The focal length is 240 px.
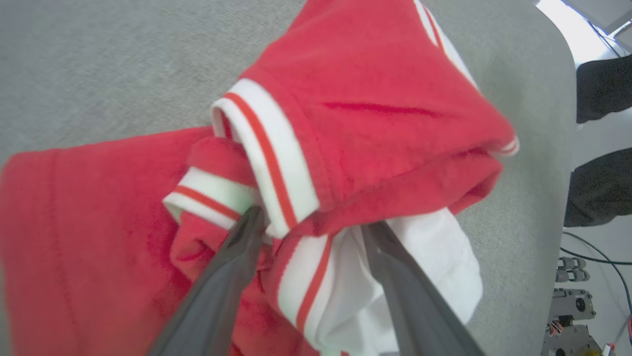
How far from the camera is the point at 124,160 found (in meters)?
0.121

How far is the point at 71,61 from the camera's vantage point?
5.68 inches

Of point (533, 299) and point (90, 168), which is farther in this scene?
point (533, 299)

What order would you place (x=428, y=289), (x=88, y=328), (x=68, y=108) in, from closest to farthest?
(x=428, y=289) → (x=88, y=328) → (x=68, y=108)

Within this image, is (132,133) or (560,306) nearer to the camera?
(132,133)

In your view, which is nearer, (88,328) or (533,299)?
(88,328)

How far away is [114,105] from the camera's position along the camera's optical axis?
0.138 meters

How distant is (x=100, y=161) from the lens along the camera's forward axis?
0.390 ft

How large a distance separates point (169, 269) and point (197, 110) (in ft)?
0.294

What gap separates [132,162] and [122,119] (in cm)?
3.3

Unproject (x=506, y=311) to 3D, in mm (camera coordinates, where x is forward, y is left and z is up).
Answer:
(157, -129, -95)

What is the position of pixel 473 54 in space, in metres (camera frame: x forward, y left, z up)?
(0.242, -0.161, 0.118)

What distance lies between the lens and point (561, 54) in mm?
278

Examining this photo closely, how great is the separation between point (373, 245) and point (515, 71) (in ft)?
0.940

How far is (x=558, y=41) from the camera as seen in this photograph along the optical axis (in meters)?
0.287

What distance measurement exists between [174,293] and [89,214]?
0.184ft

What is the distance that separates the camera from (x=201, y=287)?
0.212 feet

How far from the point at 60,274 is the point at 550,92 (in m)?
0.415

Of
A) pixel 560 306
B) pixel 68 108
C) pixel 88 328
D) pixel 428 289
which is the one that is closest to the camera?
pixel 428 289

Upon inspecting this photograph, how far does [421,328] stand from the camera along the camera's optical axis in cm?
5.8

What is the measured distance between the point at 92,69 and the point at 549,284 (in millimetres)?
352

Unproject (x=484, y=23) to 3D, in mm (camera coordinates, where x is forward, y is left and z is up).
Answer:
(267, -193, 167)

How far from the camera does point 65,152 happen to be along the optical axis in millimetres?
117
